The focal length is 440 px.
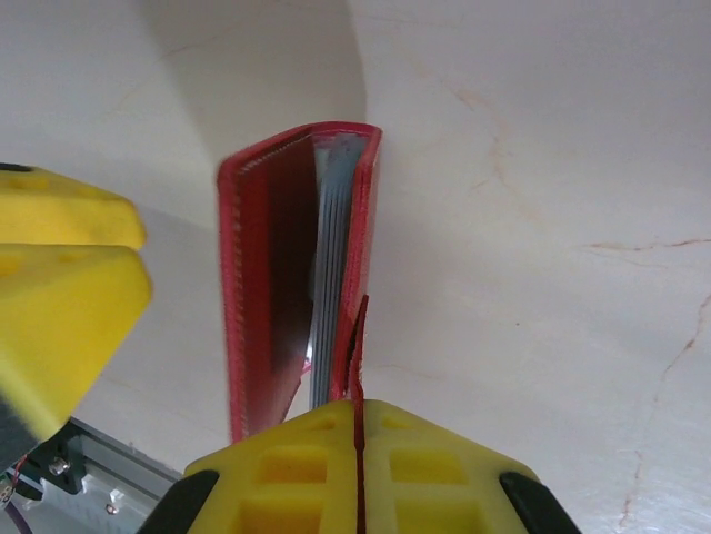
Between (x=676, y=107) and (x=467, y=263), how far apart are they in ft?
0.24

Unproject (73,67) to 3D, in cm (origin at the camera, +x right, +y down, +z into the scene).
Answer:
(-12.2, -8.7, 18.9)

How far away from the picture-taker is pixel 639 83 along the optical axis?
4.63 inches

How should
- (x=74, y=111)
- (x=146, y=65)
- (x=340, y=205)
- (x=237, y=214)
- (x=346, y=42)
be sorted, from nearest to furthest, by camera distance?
(x=237, y=214) → (x=340, y=205) → (x=346, y=42) → (x=146, y=65) → (x=74, y=111)

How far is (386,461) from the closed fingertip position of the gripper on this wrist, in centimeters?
2.7

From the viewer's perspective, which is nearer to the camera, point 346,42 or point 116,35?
point 346,42

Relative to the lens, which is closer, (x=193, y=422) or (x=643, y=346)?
(x=643, y=346)

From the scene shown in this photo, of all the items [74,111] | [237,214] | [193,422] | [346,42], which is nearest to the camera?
[237,214]

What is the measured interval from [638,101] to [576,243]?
0.04 m

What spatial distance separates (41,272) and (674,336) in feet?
0.57

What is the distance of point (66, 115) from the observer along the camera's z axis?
0.660 feet

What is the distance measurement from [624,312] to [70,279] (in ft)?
0.51

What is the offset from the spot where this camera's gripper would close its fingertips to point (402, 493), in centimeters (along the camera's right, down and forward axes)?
(0.5, -0.3, -3.6)

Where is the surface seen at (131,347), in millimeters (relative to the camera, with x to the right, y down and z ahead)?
(-128, 46, 250)

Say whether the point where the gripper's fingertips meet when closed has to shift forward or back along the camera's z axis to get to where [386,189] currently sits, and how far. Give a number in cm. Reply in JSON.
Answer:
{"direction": "forward", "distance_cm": 6.2}

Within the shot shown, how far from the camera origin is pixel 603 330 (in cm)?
14.6

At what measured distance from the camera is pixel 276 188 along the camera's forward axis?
0.11 metres

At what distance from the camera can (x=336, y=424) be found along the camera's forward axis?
0.262 feet

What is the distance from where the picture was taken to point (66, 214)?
122 millimetres

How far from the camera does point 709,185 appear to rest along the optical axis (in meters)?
0.12

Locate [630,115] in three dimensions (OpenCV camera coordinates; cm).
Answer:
(7.8, -4.3, 12.1)

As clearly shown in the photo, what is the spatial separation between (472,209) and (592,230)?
37mm

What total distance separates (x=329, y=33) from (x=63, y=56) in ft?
0.42

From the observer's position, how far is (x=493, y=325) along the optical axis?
6.31 inches

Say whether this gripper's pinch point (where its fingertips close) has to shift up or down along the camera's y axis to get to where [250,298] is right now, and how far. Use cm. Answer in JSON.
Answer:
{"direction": "up", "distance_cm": 2.6}

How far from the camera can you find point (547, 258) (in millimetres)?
144

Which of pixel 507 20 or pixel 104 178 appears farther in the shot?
pixel 104 178
